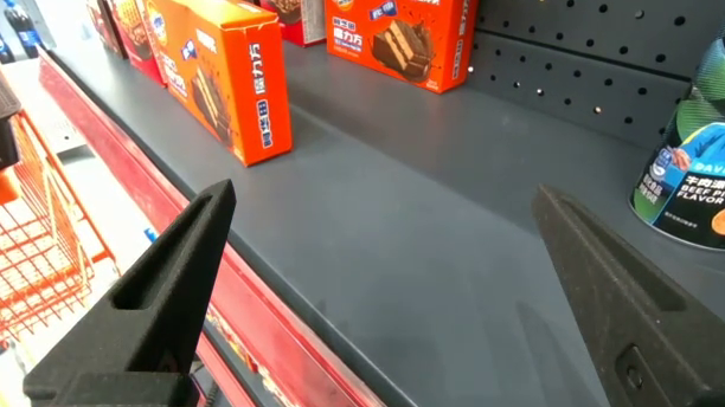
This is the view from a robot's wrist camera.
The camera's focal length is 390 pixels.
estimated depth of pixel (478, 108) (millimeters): 404
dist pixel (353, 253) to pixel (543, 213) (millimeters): 150
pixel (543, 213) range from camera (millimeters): 117
